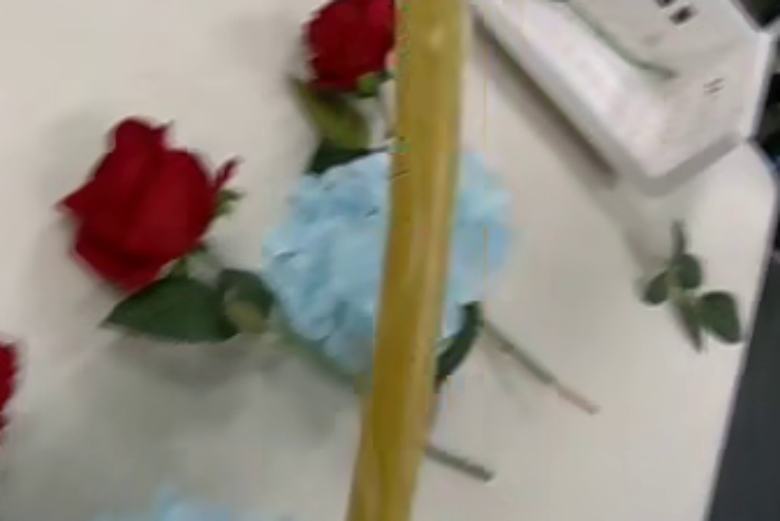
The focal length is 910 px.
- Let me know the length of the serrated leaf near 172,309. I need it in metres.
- 0.054 m
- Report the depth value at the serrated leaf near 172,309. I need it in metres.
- 0.444 m
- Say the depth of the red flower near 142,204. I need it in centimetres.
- 42.8 cm
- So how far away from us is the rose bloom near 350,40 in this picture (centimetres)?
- 61.9 cm
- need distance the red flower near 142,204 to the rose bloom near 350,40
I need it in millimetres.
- 257 mm
